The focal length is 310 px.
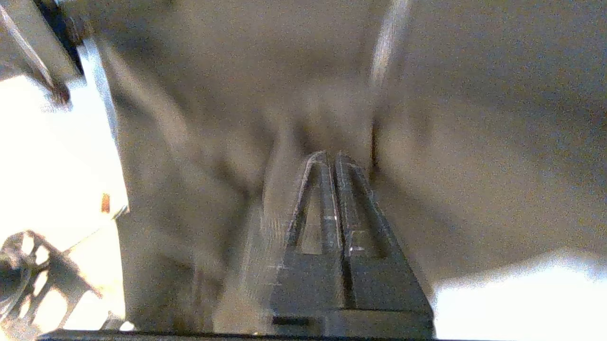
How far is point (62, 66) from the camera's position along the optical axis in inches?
7.44

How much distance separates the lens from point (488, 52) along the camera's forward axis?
15.3cm

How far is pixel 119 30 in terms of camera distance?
26.0cm

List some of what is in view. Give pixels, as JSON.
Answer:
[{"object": "cloth", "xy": [474, 119]}]
